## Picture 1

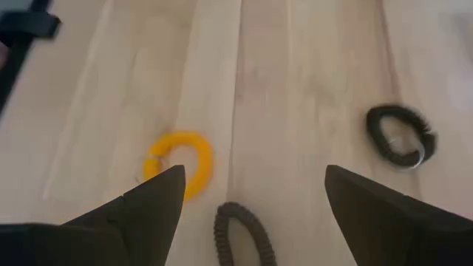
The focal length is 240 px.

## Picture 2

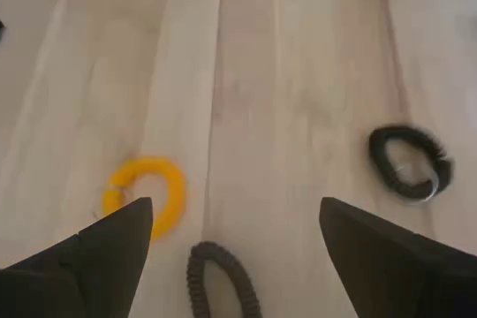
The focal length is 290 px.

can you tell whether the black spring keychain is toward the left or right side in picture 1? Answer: right
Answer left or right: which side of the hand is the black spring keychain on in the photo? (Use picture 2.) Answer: right
